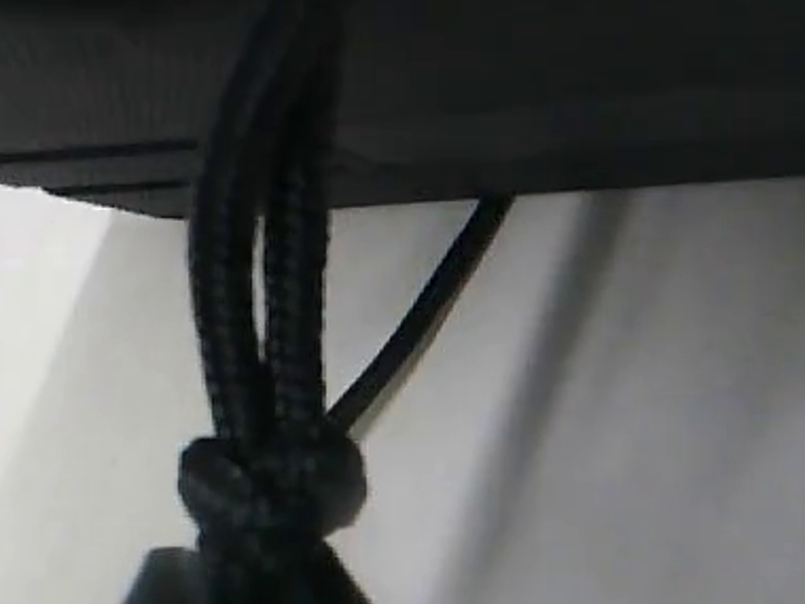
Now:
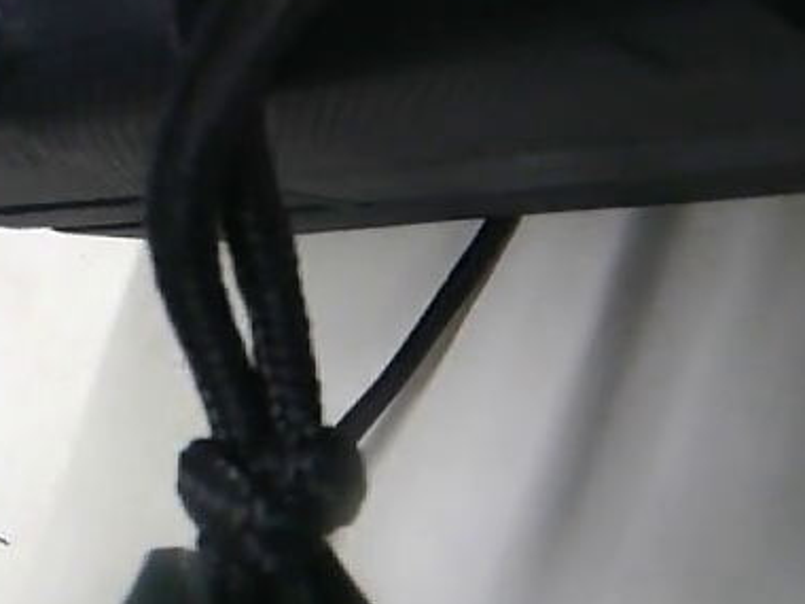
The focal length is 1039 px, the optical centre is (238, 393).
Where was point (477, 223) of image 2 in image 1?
[472, 205]
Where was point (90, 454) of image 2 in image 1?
[48, 433]
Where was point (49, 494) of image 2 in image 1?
[2, 474]
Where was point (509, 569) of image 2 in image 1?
[490, 559]
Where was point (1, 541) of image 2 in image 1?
out of view
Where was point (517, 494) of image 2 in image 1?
[501, 484]
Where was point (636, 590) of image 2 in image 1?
[619, 583]
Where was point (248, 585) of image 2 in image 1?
on the gripper
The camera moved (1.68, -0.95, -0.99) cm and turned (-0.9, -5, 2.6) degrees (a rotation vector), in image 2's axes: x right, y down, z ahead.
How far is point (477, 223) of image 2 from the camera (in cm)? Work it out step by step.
Match in image 1: (472, 205)
Lens distortion: small
With the camera's turn undone = (472, 205) rotated by (0.9, 5, -2.6) degrees = (561, 171)
Disparity in x = 561 − 477 = 84 px
Pixels from centre = 561 − 238 = 323 px
Depth = (focal length × move right − pixels from centre × move ahead) / disparity = (1039 × 1.68 − 323 × (-0.99)) / 84 = (1745.52 − (-319.77)) / 84 = 2065.29 / 84 = 24.6 cm
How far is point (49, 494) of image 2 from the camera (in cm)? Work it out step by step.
Match in image 1: (2, 474)
Lens distortion: small
With the camera's turn undone = (2, 474) rotated by (0.9, 5, -2.6) degrees = (99, 465)
Disparity in x = 99 − 49 = 50 px
Pixels from centre = 99 − 238 = -139 px
Depth = (focal length × move right − pixels from centre × move ahead) / disparity = (1039 × 1.68 − (-139) × (-0.99)) / 50 = (1745.52 − 137.61) / 50 = 1607.91 / 50 = 32.2 cm
